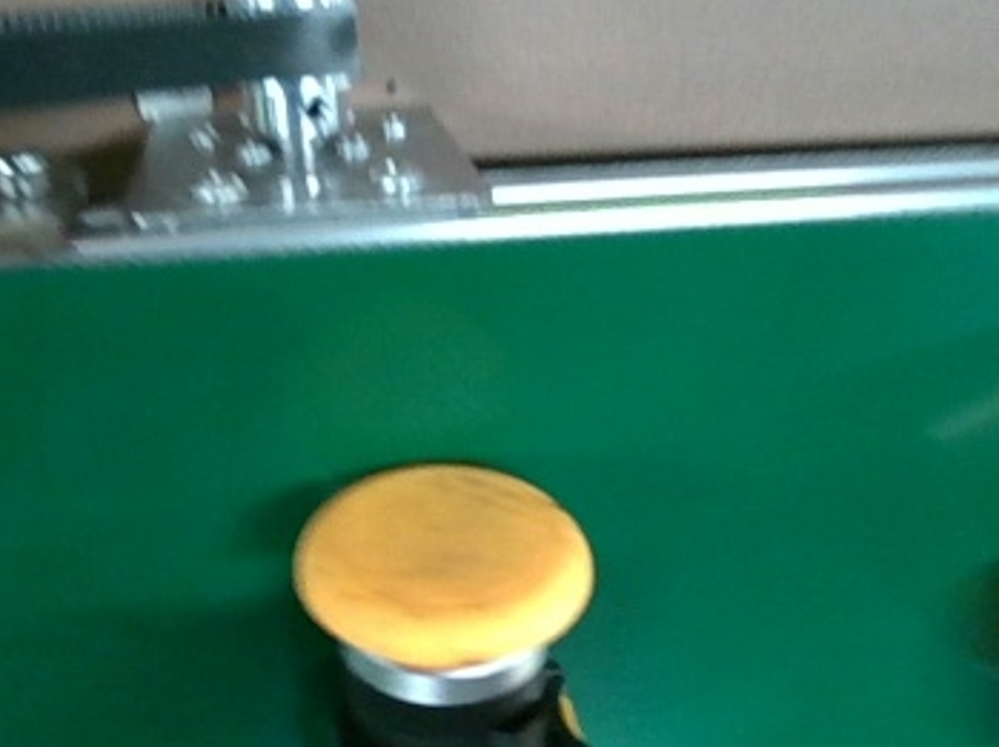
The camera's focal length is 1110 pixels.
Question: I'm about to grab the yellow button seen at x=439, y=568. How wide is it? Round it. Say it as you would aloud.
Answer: Three centimetres.

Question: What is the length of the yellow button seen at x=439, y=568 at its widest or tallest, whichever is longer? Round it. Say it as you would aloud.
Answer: Four centimetres.

